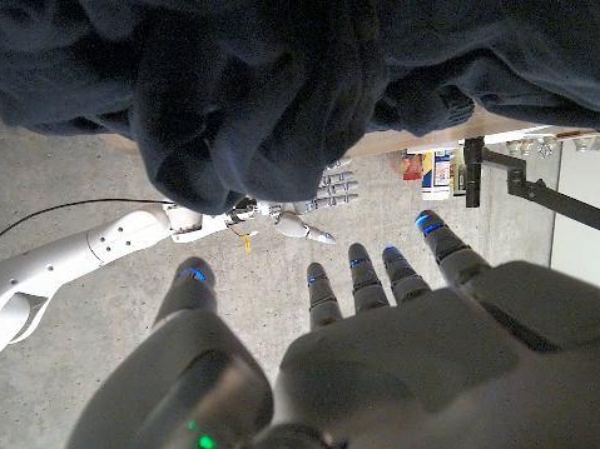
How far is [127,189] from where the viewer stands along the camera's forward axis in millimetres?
878

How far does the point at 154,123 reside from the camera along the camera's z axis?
127 millimetres

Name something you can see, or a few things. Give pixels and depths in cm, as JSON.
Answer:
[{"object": "bunched dark fabric", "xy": [278, 101], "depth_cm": 9.0}]

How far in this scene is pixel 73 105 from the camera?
0.363 feet

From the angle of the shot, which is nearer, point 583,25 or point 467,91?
point 583,25

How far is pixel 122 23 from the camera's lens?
0.324ft

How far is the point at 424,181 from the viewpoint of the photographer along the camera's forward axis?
1120 mm

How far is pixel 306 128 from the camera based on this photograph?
0.093m

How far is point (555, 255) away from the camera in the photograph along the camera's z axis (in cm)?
186.4

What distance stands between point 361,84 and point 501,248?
1994mm

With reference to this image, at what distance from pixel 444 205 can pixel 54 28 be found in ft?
5.150

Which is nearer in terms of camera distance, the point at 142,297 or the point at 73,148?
the point at 73,148

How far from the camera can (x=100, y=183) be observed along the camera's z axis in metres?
0.853

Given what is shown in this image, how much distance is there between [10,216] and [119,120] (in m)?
0.888

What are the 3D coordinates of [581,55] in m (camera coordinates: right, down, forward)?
(0.086, -0.047, 0.081)

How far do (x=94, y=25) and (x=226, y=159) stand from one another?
55 millimetres

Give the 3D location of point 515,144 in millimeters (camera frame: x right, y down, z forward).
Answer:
(1011, -344, 1256)
